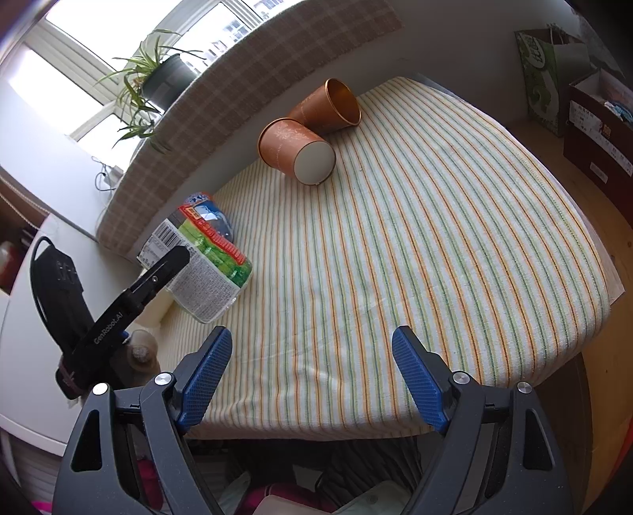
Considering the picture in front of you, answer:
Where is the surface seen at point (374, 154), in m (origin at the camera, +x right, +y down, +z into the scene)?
(0.066, -0.115, 0.235)

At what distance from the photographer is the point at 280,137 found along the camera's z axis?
0.25 m

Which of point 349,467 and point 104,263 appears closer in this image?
point 349,467

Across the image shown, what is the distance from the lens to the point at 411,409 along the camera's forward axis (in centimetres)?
11.7

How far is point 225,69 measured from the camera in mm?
296

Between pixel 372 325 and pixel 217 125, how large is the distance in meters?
0.43

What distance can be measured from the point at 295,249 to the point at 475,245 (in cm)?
16.1

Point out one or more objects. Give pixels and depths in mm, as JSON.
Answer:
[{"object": "potted plant", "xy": [158, 79], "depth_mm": 359}]

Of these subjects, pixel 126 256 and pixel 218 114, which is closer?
pixel 218 114

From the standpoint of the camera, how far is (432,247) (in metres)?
0.16

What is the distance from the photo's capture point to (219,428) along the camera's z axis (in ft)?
0.63

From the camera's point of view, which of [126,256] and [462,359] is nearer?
[462,359]

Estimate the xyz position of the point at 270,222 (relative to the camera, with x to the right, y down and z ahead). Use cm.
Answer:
(-5.0, -4.9, 28.6)

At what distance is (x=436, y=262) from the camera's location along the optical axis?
0.492ft

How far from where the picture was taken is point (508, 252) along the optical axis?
0.12 meters

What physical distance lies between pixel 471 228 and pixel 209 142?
459 mm

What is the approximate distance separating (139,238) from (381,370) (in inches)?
28.04

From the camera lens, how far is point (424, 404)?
0.07m
